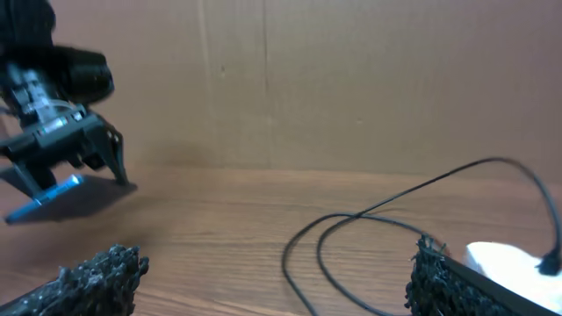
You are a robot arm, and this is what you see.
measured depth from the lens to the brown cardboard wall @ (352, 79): 22.4 inches
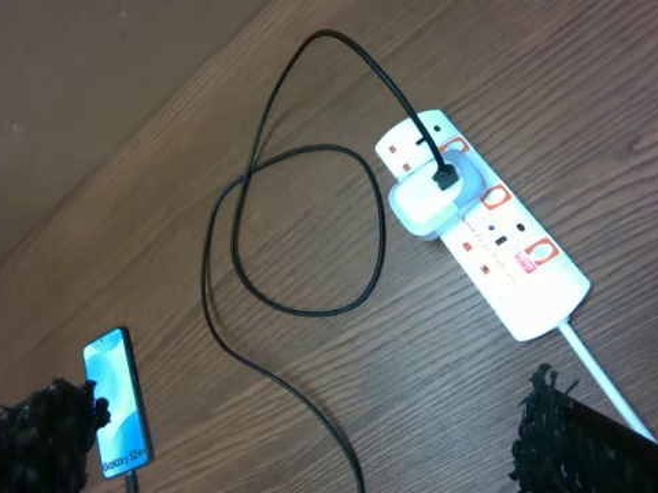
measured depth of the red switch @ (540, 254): 13.1 inches
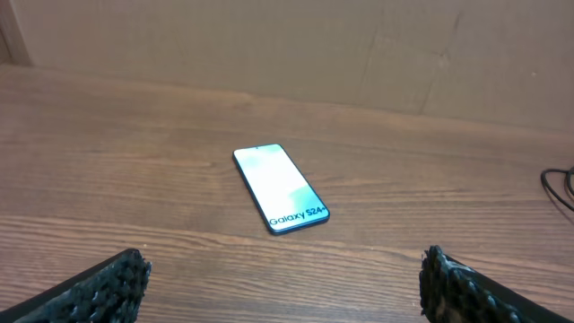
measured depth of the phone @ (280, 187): 14.4 inches
